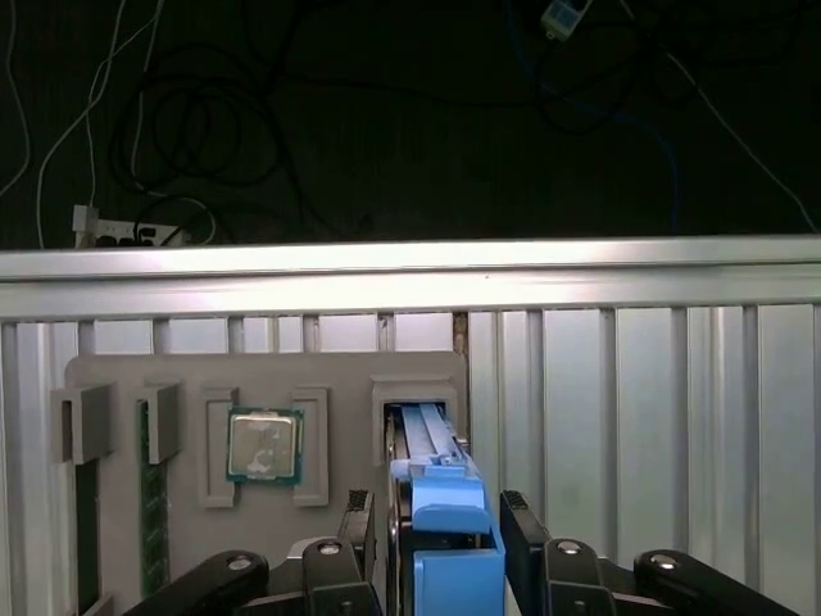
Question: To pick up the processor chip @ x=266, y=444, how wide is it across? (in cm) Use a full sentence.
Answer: A gripper closing on the processor chip @ x=266, y=444 needs an opening of about 4 centimeters.

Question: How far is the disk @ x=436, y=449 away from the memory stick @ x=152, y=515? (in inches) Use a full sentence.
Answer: The vector from the disk @ x=436, y=449 to the memory stick @ x=152, y=515 has a length of 6 inches.

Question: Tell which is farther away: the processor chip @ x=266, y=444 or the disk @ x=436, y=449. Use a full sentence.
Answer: Between the disk @ x=436, y=449 and the processor chip @ x=266, y=444, the one that lies farther from the camera is the processor chip.

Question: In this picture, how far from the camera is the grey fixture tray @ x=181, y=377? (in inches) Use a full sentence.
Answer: From where the picture was taken, the grey fixture tray @ x=181, y=377 is about 10 inches away.

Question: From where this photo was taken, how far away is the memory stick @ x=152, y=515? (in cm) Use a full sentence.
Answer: Seen from the camera, the memory stick @ x=152, y=515 lies at a depth of 24 centimeters.

